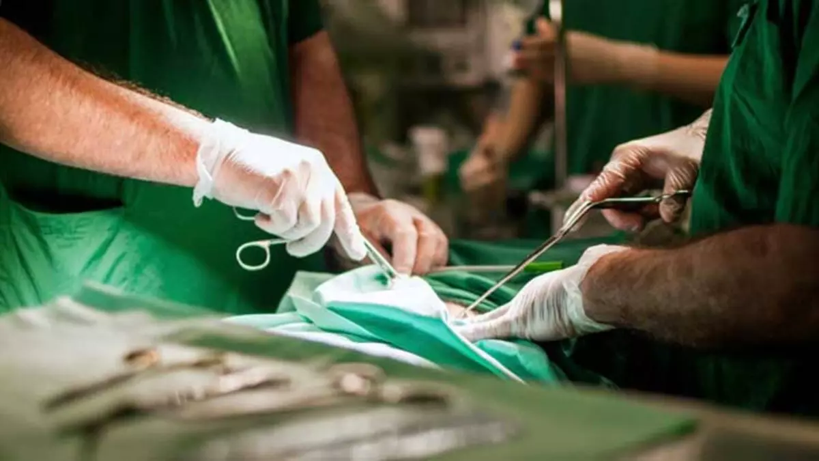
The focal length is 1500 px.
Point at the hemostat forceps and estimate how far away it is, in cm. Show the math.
Pixel: (570, 225)
Edge pixels: (463, 312), (687, 190)
Apparent size = sqrt((687 - 463)^2 + (312 - 190)^2) = 255 px
Physical size: about 23.9 cm
Distance from the camera = focal length * physical size / apparent size = 1500 * 23.9 / 255 = 140.6 cm
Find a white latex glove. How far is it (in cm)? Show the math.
Pixel: (278, 188)
Edge pixels: (201, 143), (365, 248)
Apparent size = sqrt((365 - 201)^2 + (248 - 143)^2) = 195 px
Physical size: about 17.6 cm
Distance from the camera = focal length * physical size / apparent size = 1500 * 17.6 / 195 = 135.4 cm
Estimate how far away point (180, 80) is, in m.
1.425
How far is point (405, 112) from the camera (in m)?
2.015
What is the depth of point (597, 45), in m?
1.733
